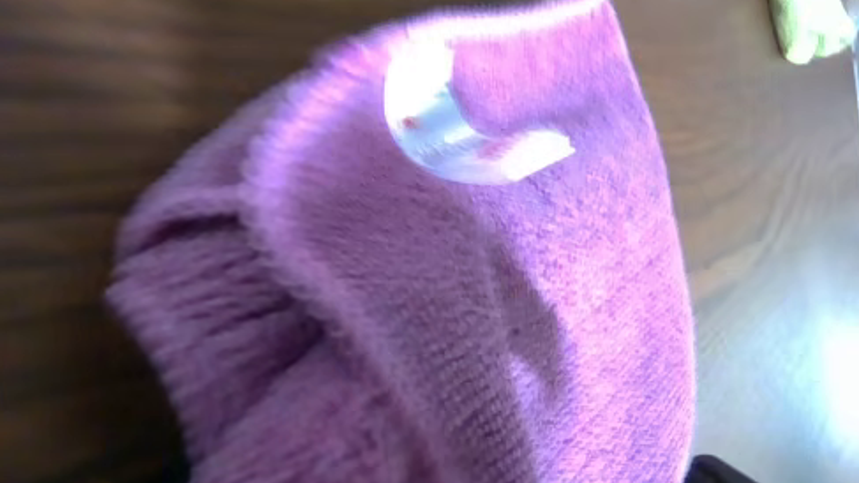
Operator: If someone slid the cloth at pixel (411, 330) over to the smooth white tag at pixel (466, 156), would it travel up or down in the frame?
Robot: up
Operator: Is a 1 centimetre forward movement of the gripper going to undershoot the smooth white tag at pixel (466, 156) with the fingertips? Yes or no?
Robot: yes
